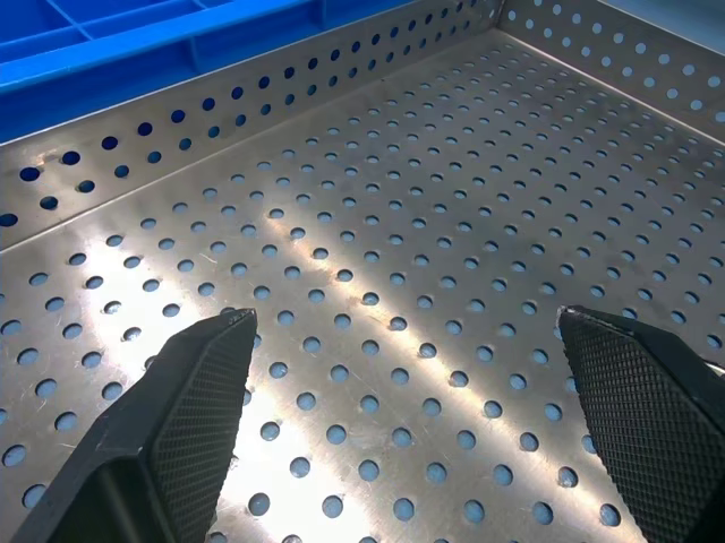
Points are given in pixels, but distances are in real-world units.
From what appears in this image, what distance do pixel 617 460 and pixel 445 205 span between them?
17.0 cm

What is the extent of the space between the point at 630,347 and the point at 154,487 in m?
0.08

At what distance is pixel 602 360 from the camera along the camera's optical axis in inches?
3.32

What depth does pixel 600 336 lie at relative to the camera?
0.09 metres

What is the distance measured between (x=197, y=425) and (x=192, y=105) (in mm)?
183

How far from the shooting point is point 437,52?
0.33 m

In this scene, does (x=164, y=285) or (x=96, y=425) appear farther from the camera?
(x=164, y=285)

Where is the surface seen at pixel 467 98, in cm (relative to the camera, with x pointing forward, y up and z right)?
(29.7, 11.5, 7.4)

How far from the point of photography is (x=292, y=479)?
148 millimetres

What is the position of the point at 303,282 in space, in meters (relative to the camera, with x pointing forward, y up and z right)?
(0.197, -0.005, -0.023)

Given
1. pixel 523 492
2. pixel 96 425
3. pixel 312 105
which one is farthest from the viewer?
pixel 312 105

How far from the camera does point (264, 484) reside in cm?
14.6

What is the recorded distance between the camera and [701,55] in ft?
0.92

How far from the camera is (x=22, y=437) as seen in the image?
150 mm

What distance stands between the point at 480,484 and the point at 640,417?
0.304 ft

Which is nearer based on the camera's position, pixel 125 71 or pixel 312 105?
pixel 125 71

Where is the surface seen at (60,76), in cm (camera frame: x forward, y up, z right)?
(16.9, 7.5, -11.3)

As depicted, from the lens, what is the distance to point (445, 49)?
0.33 metres

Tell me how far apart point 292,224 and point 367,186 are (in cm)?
4.9

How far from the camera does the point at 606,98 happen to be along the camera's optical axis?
1.036 ft

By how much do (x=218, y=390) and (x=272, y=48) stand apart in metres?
0.21

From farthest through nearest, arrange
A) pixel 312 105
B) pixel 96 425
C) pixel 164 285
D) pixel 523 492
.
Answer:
pixel 312 105 > pixel 164 285 > pixel 523 492 > pixel 96 425

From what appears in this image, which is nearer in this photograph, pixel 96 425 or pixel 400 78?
pixel 96 425
